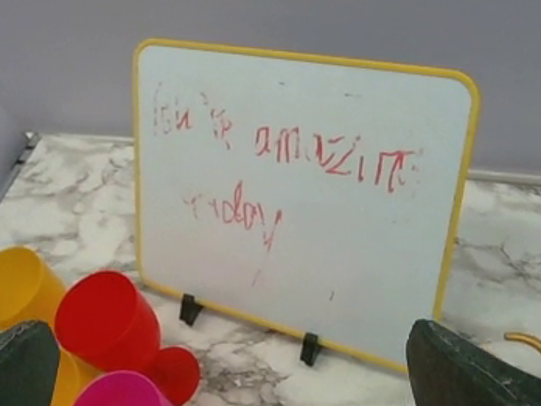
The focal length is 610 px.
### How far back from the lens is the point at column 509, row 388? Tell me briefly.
Looks like 95 mm.

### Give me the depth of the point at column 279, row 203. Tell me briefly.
Its depth is about 603 mm.

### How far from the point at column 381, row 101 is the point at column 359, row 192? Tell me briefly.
Straight line: 82 mm.

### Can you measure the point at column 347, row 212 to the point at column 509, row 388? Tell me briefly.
Estimated: 476 mm.

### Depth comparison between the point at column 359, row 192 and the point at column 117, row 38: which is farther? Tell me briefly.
I'd go with the point at column 117, row 38.

